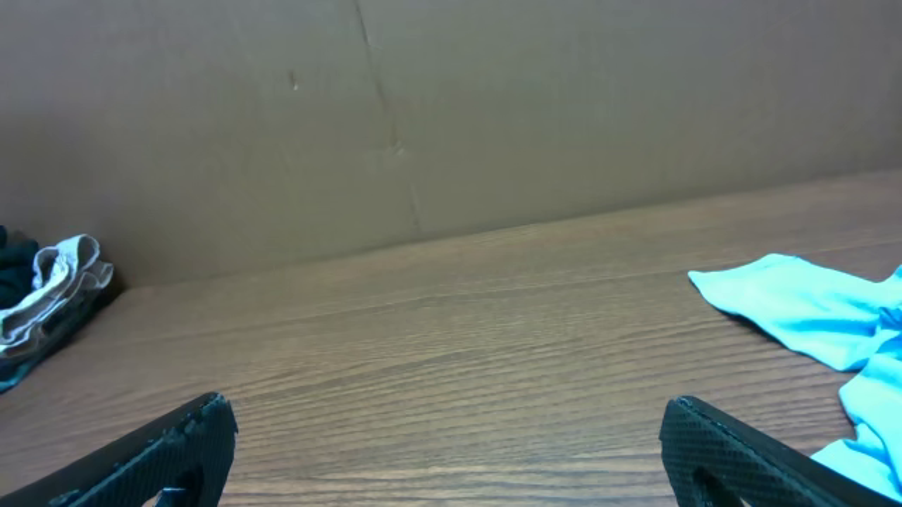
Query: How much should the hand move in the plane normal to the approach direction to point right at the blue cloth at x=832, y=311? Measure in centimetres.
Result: right 28.8 cm, down 11.1 cm
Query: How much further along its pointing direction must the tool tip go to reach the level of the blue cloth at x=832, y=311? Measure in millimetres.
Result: 221 mm
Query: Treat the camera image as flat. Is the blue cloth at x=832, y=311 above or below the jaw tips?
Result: above
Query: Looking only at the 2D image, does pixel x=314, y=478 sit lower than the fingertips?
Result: yes
